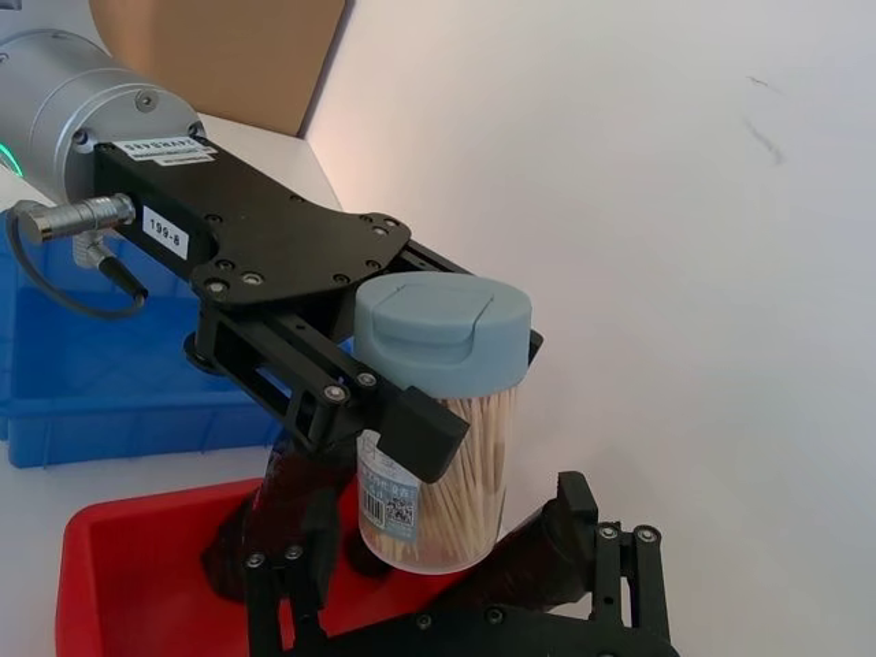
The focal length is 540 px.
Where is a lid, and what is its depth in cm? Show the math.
Pixel: (445, 334)
Opposite edges: (357, 329), (529, 341)
Apparent span = sqrt((529 - 357)^2 + (341 - 329)^2) = 172 px
Physical span: about 4.3 cm
Distance = focal length * physical span / apparent span = 540 * 4.3 / 172 = 13.5 cm
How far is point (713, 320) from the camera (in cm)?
34.1
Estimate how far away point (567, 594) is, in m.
0.28
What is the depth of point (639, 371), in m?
0.38
